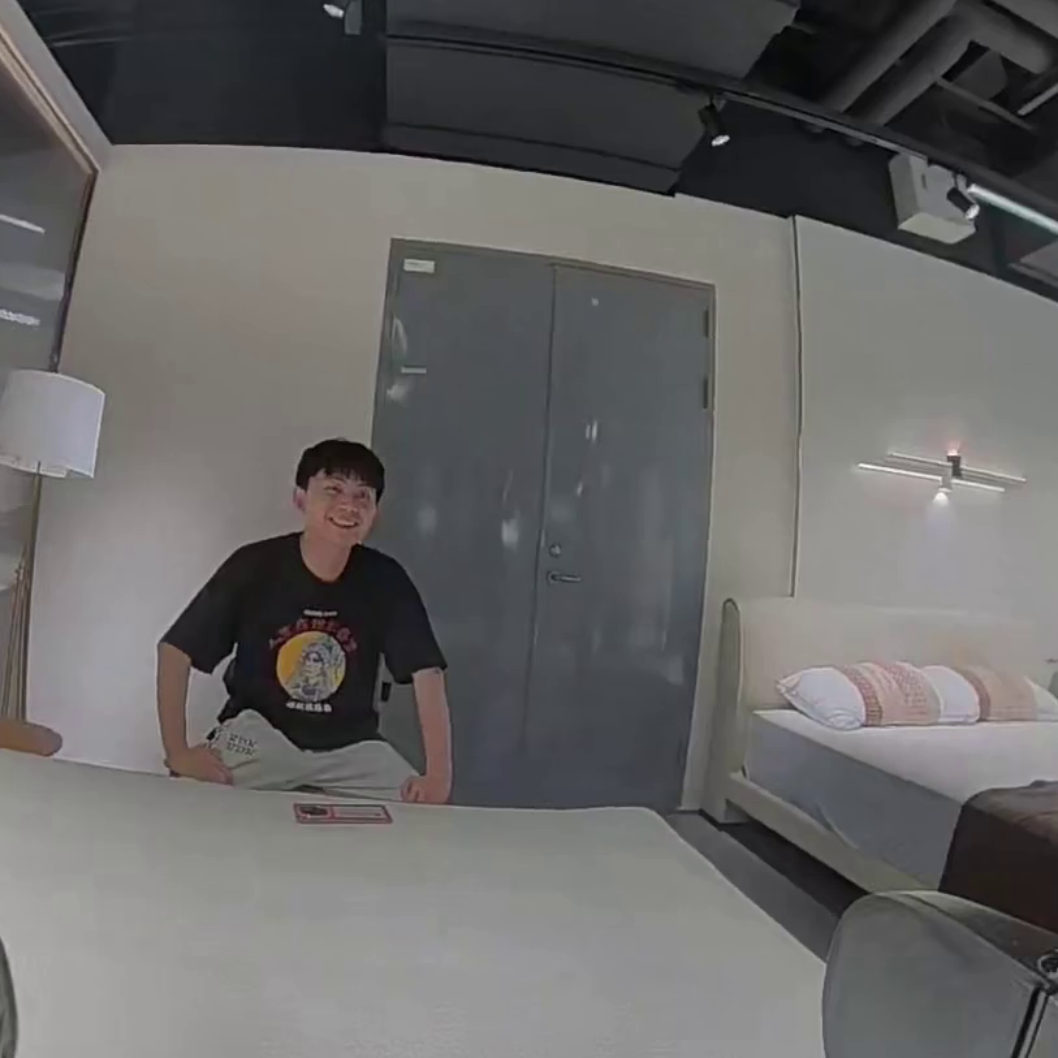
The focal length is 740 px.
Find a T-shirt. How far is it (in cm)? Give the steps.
Location: (301, 640)
Edges: (239, 711), (388, 556)
Size in pixels = sqrt((388 - 239)**2 + (711 - 556)**2) = 215 px
True size ~ 50.7 cm
Depth = focal length * true size / size in pixels = 740 * 50.7 / 215 = 174.5 cm
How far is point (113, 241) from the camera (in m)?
2.876
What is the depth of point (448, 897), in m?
0.918
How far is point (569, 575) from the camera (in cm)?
296.7
